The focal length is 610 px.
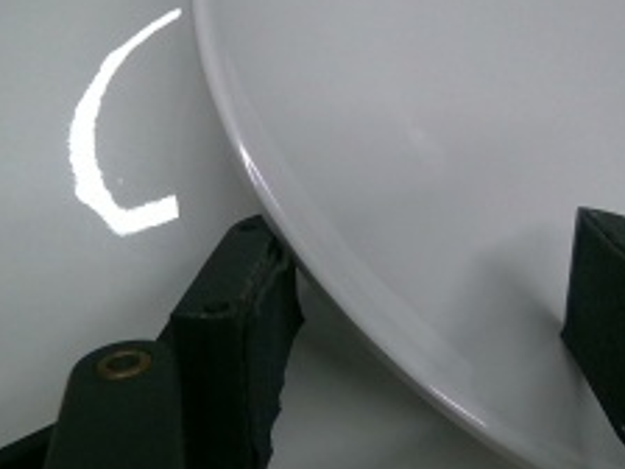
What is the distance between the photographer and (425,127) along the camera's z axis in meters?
0.117

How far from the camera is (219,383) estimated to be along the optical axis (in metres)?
0.072

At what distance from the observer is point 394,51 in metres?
0.125

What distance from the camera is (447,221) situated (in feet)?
0.346

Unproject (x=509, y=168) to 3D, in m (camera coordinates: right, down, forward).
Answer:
(0.040, -0.013, 0.119)

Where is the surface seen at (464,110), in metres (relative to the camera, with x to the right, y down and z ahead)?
(0.032, -0.026, 0.124)

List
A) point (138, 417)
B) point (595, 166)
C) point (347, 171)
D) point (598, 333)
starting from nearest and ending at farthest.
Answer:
point (138, 417)
point (598, 333)
point (347, 171)
point (595, 166)

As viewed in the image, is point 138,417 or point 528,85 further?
point 528,85

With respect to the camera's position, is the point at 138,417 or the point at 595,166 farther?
the point at 595,166

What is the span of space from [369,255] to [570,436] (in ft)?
0.134

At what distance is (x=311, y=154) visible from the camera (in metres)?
0.101

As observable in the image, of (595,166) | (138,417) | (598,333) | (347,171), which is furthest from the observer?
(595,166)

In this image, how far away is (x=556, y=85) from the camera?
136 mm

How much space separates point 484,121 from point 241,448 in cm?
8.3

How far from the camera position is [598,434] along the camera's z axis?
85 mm

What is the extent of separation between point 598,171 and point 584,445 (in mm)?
64

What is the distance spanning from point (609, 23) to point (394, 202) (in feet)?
0.313

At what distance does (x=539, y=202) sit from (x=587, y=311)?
3.6 cm

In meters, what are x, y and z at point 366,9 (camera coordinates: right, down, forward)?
(0.012, -0.048, 0.127)

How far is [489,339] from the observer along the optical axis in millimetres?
95

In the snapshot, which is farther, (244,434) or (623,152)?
(623,152)

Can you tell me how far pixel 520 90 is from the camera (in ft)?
0.434
